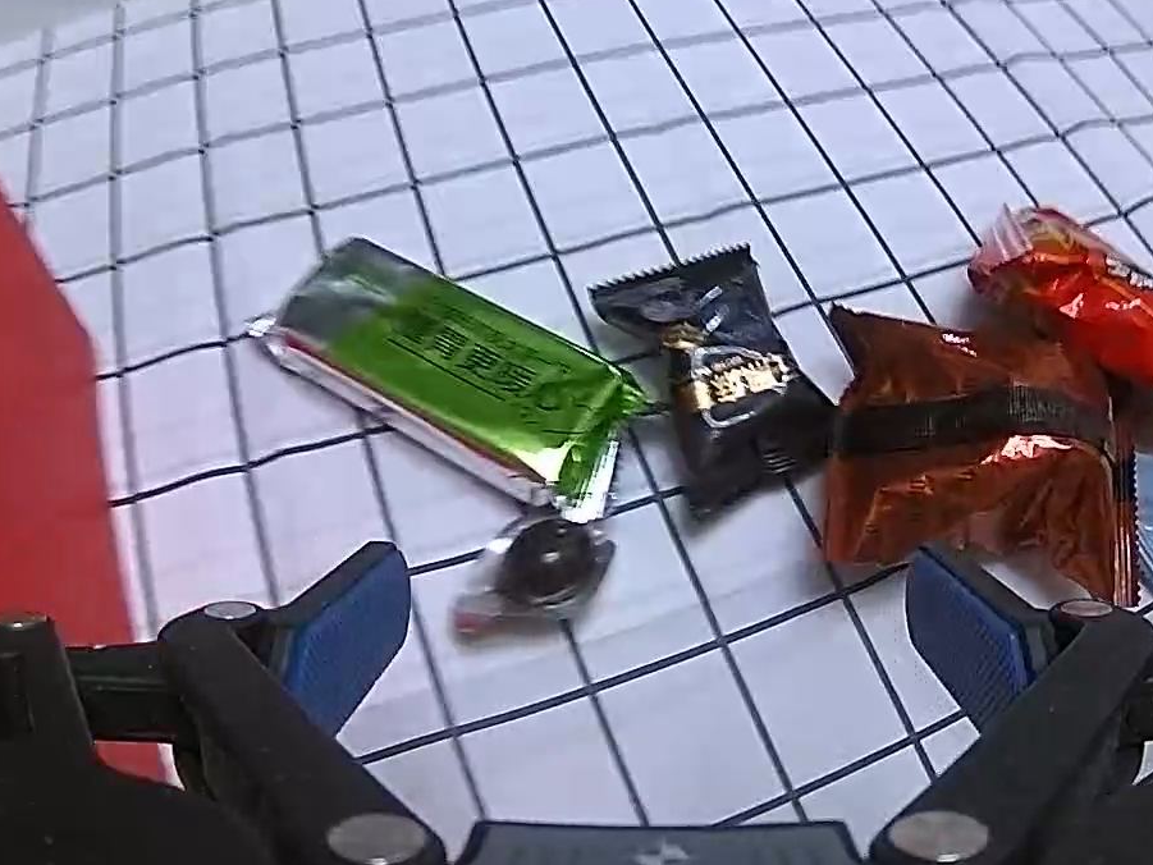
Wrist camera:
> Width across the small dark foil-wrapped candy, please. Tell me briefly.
Close to 2.6 cm.
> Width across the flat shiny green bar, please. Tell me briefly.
Close to 4.7 cm.
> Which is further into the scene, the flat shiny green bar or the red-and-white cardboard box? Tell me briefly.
The flat shiny green bar is deeper.
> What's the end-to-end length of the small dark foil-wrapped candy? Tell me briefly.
Best guess, 3.9 cm.
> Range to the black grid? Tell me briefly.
It's about 38.7 cm away.
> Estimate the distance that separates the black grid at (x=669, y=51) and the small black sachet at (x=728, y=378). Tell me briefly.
I'd say 17.7 cm.
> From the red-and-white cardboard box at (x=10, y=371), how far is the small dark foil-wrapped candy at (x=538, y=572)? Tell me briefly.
Estimated: 14.6 cm.
